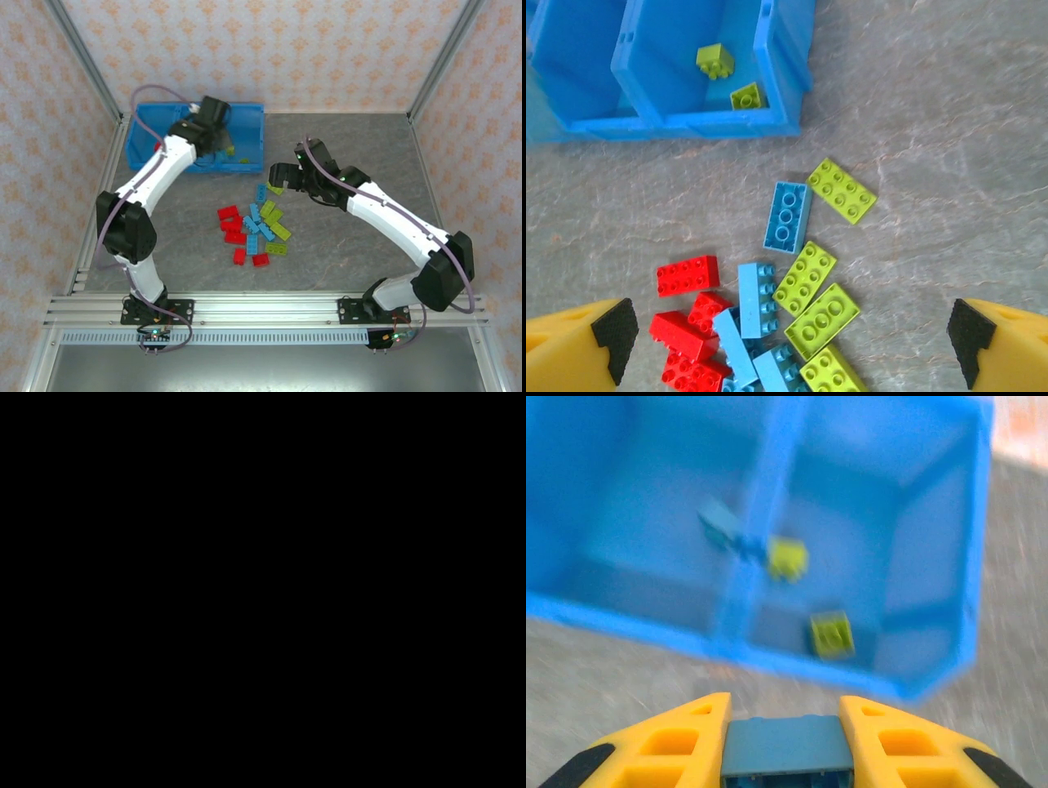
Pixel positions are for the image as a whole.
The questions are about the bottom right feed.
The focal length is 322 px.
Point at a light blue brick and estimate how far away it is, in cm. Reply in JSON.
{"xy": [787, 745], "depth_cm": 7.1}
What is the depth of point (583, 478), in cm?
24.7
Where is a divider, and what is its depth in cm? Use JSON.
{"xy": [763, 494], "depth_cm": 19.6}
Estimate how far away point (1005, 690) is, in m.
0.326
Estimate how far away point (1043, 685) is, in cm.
33.4
